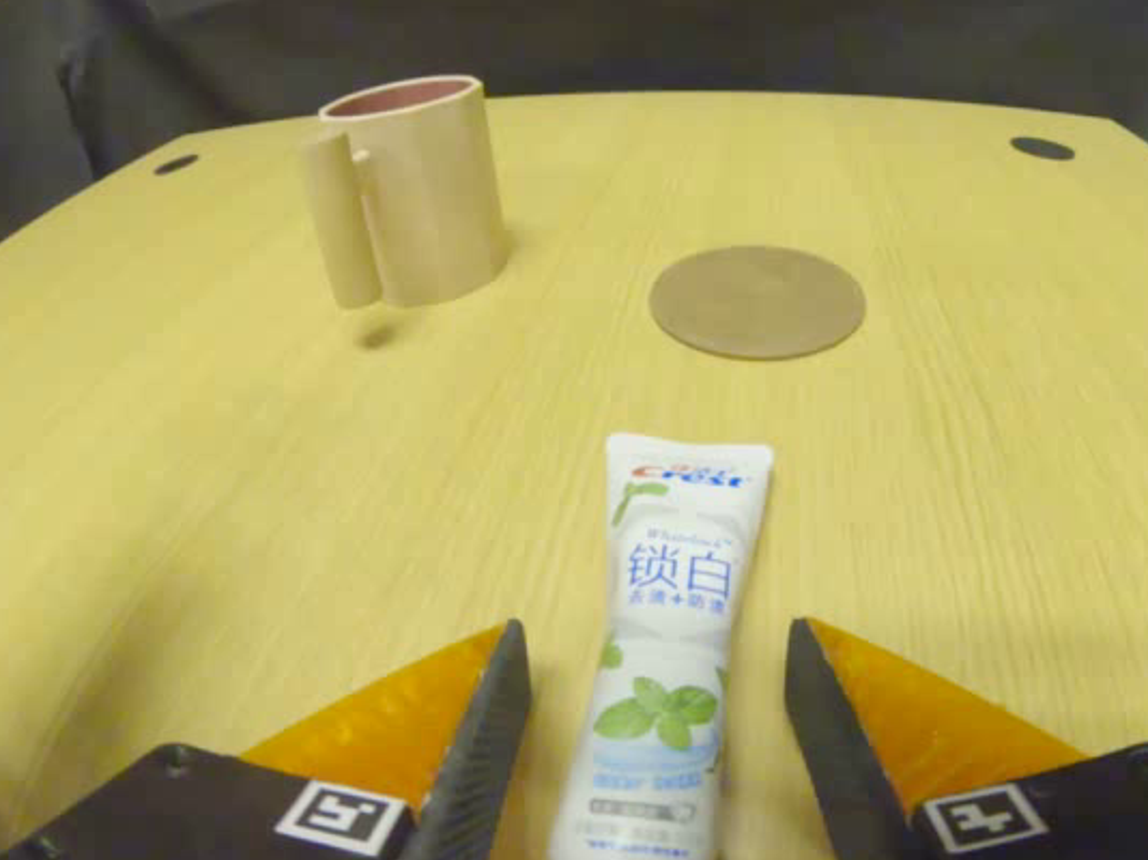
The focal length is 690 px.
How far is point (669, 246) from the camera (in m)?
0.337
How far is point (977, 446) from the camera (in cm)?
20.9
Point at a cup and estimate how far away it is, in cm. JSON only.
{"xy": [418, 188], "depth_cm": 26.8}
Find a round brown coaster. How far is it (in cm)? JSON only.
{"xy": [757, 302], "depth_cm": 29.0}
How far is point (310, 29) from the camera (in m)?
0.627
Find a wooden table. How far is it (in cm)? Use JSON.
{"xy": [1114, 446], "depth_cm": 20.2}
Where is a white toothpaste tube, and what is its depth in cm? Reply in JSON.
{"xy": [665, 663], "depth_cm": 13.4}
